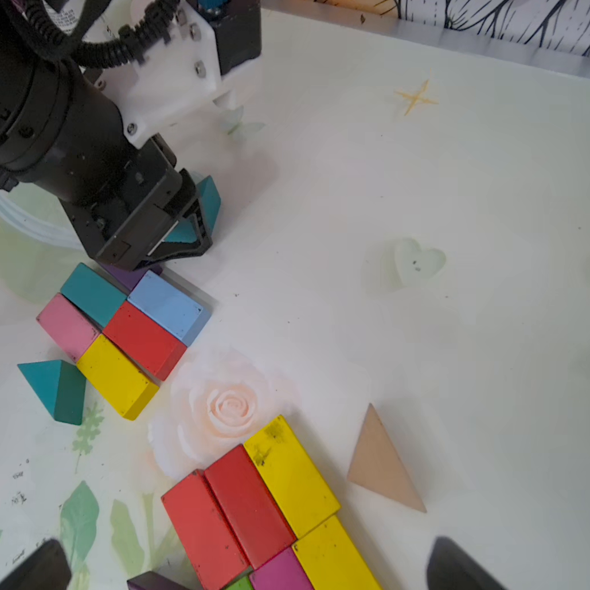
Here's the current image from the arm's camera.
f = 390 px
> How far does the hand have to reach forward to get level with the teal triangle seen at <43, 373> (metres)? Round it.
Around 0.17 m
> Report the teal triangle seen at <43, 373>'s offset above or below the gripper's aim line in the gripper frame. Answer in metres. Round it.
Down: 0.06 m
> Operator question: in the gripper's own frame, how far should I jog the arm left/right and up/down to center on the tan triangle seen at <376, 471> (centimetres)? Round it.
Right: 7 cm and down: 6 cm
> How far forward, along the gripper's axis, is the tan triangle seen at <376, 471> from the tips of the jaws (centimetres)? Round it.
Around 9 cm
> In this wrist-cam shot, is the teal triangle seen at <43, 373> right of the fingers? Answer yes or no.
No
